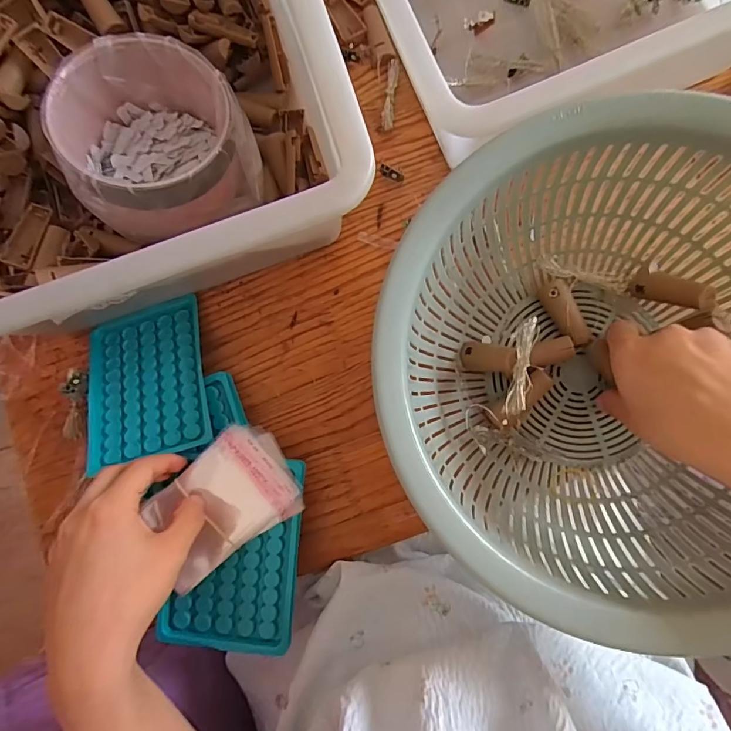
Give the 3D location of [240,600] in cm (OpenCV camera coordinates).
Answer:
(-8.9, 16.7, 32.9)

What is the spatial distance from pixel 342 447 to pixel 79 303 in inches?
8.13

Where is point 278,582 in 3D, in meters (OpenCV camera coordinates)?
(-0.062, 0.153, 0.328)

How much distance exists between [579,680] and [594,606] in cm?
8.8

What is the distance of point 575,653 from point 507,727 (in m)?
0.08

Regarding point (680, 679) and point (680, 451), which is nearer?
point (680, 451)

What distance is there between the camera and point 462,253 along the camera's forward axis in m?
0.31

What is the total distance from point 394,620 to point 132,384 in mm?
268

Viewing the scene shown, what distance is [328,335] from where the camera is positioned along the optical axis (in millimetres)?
379

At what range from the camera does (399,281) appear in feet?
0.84

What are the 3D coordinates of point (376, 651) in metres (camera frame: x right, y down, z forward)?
(0.008, 0.209, 0.339)

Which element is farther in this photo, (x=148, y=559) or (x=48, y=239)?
(x=48, y=239)

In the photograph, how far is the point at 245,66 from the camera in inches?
14.73

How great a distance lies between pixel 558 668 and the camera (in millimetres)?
287

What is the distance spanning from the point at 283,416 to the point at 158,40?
27.3cm

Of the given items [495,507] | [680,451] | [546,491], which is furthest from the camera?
[546,491]

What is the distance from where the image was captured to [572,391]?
348 millimetres

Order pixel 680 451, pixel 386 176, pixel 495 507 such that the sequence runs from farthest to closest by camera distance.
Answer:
pixel 386 176 → pixel 495 507 → pixel 680 451

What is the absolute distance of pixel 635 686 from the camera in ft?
0.97

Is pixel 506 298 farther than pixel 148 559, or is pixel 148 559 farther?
pixel 506 298

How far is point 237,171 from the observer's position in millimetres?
338

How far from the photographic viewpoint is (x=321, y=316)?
381 mm

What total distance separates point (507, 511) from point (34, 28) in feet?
1.54
